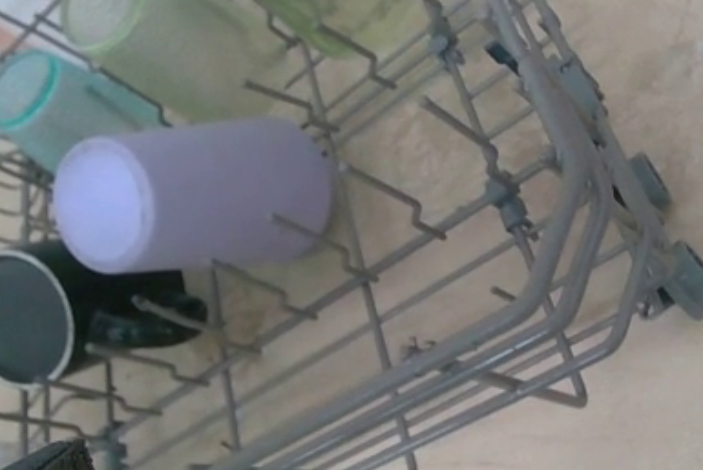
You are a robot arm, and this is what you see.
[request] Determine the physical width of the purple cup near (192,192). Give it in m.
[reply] about 0.067 m
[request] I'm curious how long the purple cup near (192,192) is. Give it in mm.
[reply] about 149 mm
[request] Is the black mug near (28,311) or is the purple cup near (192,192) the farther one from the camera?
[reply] the black mug
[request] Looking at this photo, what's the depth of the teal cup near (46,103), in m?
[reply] about 0.414 m
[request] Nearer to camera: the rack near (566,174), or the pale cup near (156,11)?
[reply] the rack
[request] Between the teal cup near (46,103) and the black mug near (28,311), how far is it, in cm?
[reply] about 12.0 cm
